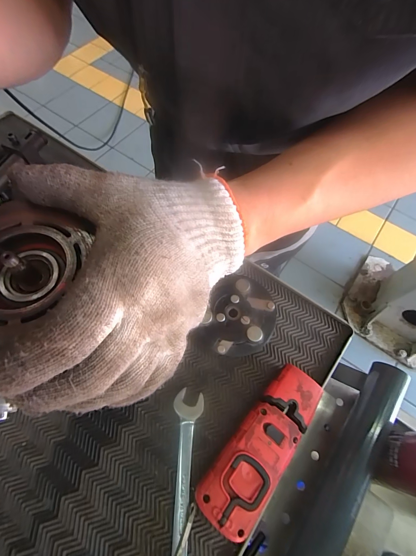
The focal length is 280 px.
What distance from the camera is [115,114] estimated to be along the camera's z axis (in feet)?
5.694

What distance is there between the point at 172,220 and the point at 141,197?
0.024m

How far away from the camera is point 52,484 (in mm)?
271

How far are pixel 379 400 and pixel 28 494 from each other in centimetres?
38.8

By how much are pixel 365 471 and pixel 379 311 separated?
3.155ft

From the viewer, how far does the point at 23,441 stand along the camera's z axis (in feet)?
0.952

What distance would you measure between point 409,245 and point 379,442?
1.397m

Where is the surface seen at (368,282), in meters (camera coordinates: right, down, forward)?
(0.736, 0.021, 1.268)

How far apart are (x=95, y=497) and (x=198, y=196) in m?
0.297

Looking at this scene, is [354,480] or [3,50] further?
[354,480]

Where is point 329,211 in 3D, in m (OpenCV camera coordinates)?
(0.096, -0.053, 0.219)

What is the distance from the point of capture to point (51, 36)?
0.243 metres

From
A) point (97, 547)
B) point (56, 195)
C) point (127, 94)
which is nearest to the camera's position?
point (56, 195)

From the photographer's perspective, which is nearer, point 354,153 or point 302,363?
point 354,153

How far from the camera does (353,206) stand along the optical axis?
225 millimetres

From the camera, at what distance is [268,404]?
0.284 meters

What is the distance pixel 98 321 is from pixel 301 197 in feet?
0.516

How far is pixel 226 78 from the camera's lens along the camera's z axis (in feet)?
0.677

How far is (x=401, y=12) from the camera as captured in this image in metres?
0.120

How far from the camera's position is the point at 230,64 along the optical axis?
0.196 metres

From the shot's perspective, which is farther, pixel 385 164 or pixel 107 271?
pixel 385 164

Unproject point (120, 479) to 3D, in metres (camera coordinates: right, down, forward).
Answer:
(-0.087, 0.200, 0.275)

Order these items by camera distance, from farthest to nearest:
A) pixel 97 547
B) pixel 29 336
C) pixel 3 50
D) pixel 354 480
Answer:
pixel 354 480 → pixel 97 547 → pixel 3 50 → pixel 29 336
